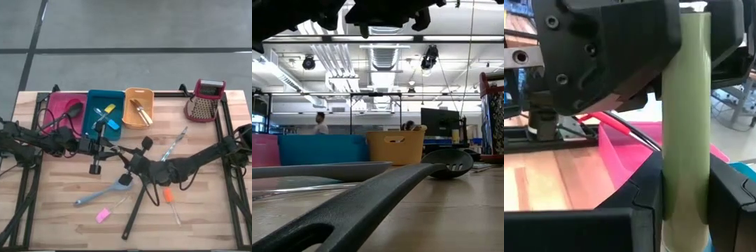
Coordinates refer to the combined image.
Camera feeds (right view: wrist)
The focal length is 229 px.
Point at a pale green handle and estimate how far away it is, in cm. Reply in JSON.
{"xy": [685, 91], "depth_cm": 7.1}
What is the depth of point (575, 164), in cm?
45.7
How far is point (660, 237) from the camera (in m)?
0.082
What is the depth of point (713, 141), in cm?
271.3
